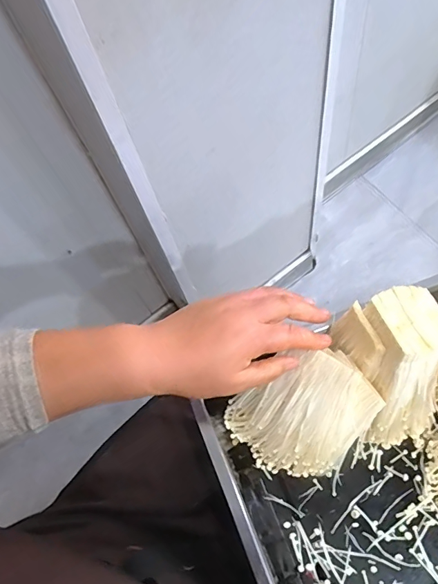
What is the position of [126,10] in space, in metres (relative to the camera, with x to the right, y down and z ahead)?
(-0.083, -0.261, 0.536)

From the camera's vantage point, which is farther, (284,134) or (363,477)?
(284,134)

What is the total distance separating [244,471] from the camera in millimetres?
433

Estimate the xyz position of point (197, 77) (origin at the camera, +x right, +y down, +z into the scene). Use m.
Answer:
(-0.018, -0.251, 0.644)

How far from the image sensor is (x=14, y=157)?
2.263 ft

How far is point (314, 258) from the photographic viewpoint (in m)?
1.25

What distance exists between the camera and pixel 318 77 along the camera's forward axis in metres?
0.78

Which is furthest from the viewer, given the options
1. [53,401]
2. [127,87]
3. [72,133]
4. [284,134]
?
[284,134]

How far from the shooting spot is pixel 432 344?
1.150 feet

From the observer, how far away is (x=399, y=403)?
0.38 m

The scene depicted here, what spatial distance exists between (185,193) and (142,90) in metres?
0.19

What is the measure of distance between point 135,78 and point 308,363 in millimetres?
394

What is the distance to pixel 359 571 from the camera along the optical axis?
356mm

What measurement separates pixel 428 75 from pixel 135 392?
4.343 feet

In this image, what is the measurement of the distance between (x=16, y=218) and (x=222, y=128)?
342 millimetres

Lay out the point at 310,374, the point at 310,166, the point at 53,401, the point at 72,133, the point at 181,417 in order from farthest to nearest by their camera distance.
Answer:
the point at 310,166
the point at 72,133
the point at 181,417
the point at 310,374
the point at 53,401

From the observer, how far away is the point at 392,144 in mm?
1422

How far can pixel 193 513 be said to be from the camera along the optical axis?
477 mm

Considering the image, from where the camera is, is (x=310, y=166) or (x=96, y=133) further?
(x=310, y=166)

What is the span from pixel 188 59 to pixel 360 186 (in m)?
0.89

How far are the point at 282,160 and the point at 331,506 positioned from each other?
63.8 centimetres

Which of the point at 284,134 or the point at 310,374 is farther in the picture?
the point at 284,134

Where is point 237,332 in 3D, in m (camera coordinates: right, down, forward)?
(0.017, 0.038, 0.355)
